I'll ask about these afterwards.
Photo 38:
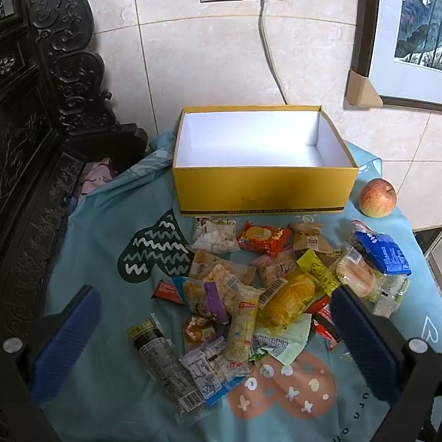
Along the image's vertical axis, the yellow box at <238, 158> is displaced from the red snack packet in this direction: up.
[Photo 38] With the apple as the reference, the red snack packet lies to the left in the picture.
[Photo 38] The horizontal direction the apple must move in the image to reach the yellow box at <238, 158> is left.
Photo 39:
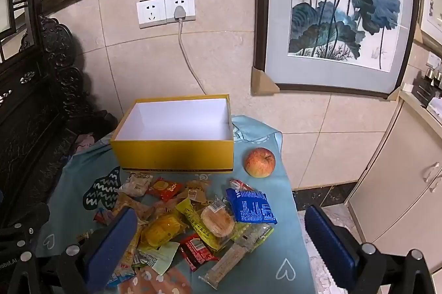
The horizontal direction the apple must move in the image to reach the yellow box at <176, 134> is left.
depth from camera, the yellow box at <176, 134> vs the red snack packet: farther
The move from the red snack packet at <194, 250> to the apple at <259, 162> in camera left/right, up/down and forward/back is 148 mm right, 171 mm up and 125 mm forward.
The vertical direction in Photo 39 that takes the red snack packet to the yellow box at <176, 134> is up.
